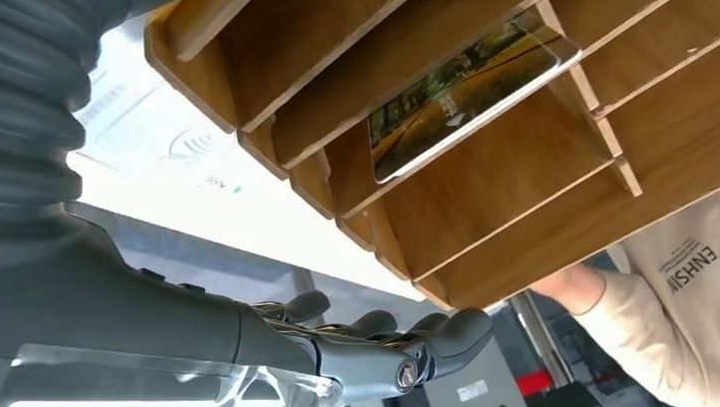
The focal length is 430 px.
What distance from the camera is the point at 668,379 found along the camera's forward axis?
0.543 m

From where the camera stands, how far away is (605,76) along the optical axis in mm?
151

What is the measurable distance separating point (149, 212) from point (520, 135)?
22.2cm

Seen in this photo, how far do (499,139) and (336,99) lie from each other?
79 mm

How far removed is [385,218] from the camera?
21.3 centimetres

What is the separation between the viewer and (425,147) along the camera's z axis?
112 millimetres

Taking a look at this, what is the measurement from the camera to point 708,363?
534 millimetres

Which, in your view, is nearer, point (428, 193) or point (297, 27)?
point (297, 27)

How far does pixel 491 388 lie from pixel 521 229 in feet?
2.810

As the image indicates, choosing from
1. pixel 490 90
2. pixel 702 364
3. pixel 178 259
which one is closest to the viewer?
pixel 490 90

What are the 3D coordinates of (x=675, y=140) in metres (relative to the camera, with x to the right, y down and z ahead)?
(0.132, -0.026, 0.176)

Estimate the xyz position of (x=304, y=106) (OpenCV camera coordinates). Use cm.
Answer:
(-2.0, -3.6, 16.2)

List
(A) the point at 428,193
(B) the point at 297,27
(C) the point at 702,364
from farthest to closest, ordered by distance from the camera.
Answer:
(C) the point at 702,364 → (A) the point at 428,193 → (B) the point at 297,27

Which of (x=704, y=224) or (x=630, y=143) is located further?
(x=704, y=224)

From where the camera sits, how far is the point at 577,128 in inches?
6.76

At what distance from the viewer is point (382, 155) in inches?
4.92

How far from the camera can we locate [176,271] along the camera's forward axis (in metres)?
1.646

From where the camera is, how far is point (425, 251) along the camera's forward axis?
0.648 ft

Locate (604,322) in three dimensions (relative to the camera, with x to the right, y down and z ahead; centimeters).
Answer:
(32.3, 15.8, 55.6)

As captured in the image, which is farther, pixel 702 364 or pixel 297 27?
pixel 702 364

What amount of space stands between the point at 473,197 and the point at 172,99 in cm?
13.9

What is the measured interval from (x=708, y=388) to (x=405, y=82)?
2.125 feet

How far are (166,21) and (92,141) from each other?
0.313 feet
